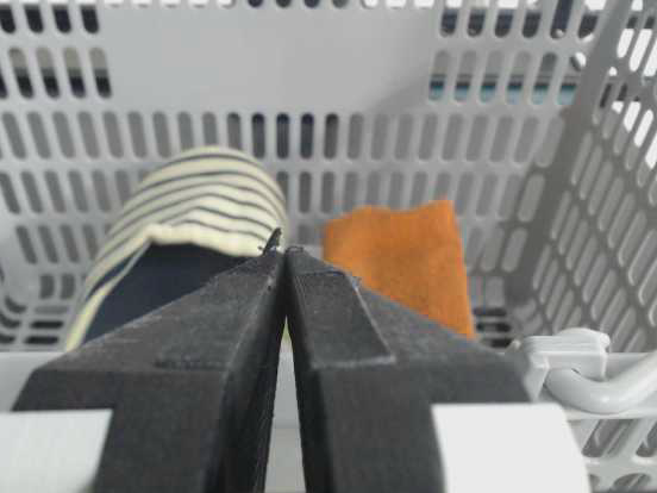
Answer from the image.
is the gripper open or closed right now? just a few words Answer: closed, fingertips together
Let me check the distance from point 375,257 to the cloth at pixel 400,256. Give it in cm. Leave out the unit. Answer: 1.3
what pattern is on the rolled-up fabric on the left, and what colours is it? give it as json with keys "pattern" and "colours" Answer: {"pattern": "stripes", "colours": ["cream", "dark navy"]}
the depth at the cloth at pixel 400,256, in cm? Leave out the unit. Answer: 41.1
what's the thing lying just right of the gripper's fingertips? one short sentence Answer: it's a piece of orange cloth.
